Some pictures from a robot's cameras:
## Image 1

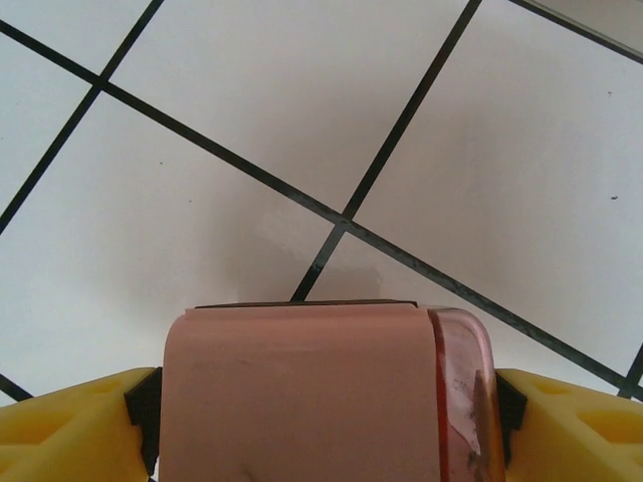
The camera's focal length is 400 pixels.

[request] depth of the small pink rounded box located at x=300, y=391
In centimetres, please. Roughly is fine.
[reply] Around 7 cm
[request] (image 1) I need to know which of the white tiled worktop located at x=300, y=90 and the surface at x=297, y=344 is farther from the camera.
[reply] The white tiled worktop located at x=300, y=90
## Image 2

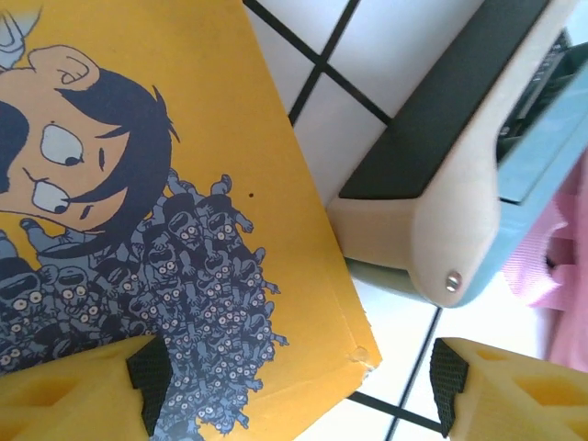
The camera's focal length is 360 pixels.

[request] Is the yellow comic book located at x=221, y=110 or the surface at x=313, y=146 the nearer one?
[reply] The yellow comic book located at x=221, y=110
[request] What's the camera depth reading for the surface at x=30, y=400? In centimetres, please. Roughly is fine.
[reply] Around 7 cm
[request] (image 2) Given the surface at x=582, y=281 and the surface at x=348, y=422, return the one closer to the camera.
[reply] The surface at x=348, y=422
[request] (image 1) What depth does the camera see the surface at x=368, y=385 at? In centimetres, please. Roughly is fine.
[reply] Around 7 cm
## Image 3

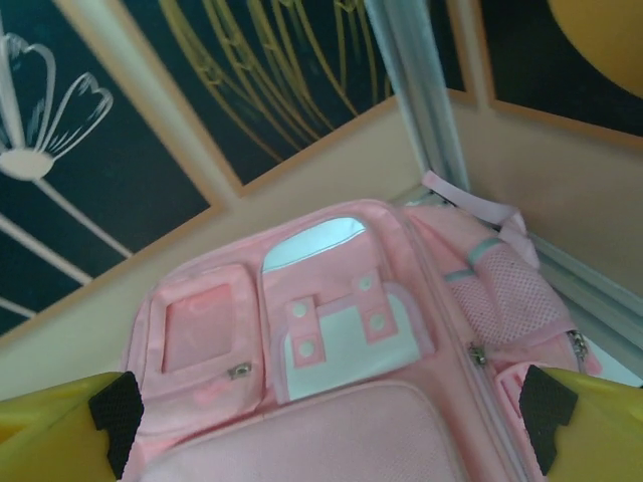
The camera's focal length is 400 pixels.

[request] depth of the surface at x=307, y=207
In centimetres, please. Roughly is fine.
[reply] Around 49 cm
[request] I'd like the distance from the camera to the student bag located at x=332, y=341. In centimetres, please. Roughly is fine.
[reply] Around 30 cm
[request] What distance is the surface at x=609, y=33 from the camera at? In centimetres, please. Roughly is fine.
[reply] Around 25 cm
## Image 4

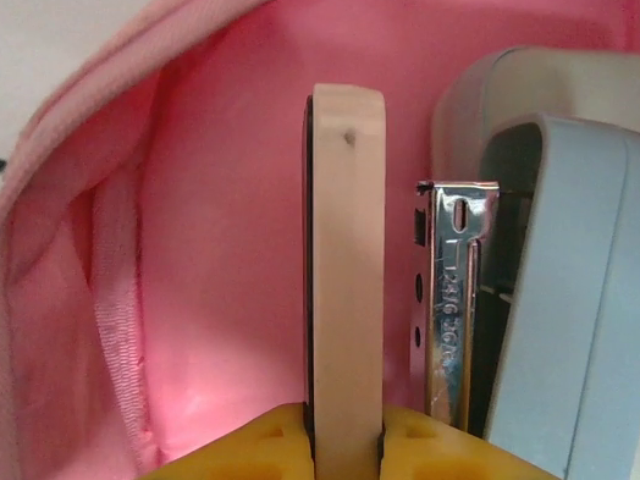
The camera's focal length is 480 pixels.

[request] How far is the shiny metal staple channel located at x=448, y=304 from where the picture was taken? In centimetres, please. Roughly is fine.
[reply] Around 9 cm
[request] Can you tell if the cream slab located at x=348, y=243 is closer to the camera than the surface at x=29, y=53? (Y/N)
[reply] Y
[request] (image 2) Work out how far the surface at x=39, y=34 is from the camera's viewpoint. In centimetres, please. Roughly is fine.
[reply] Around 8 cm
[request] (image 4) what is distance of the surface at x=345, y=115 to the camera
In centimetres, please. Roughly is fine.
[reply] Around 8 cm
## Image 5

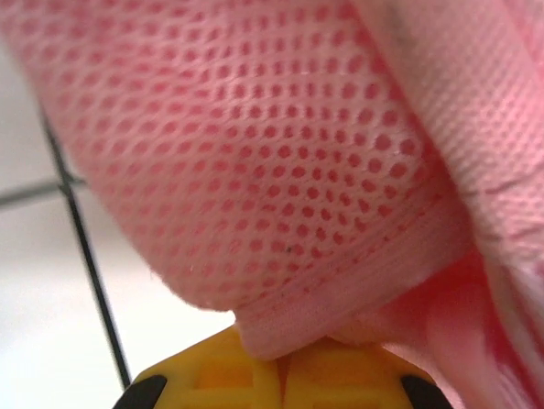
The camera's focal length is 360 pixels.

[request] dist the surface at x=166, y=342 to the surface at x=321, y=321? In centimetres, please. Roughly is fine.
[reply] Around 9 cm
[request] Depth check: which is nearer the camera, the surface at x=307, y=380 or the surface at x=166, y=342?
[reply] The surface at x=307, y=380
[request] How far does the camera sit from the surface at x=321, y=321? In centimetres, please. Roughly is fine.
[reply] Around 6 cm
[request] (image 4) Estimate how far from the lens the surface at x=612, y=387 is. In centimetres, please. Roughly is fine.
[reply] Around 9 cm
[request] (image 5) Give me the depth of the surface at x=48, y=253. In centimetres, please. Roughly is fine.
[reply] Around 13 cm
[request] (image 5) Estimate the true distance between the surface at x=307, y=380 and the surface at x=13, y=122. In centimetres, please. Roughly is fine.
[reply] Around 13 cm
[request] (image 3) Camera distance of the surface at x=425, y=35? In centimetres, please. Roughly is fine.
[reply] Around 41 cm
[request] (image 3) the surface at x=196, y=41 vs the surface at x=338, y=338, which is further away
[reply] The surface at x=196, y=41
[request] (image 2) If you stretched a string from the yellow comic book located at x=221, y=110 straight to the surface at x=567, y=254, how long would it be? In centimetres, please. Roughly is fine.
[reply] Around 20 cm
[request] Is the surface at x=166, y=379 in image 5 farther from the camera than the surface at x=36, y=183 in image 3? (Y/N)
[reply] N
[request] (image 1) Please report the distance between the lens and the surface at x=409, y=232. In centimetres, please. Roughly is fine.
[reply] Around 13 cm
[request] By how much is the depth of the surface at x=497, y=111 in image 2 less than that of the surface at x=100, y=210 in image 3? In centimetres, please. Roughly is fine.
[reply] 31 cm
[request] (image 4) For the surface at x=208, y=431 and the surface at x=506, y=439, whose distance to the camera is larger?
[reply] The surface at x=208, y=431
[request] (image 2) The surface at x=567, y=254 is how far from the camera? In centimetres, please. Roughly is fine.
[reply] Around 20 cm
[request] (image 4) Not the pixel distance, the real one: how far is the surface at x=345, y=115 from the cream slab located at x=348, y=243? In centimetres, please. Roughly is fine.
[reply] Around 2 cm
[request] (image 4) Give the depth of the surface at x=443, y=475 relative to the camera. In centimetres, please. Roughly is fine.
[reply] Around 7 cm
